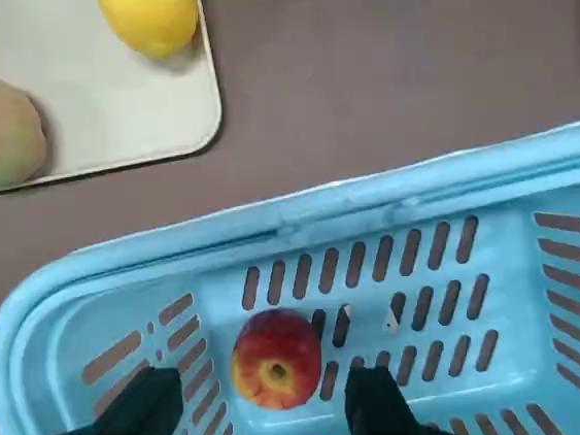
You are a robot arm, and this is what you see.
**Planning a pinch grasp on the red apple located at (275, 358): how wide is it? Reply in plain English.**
Roughly 0.062 m.

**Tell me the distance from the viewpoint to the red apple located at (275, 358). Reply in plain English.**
It's about 0.272 m away.

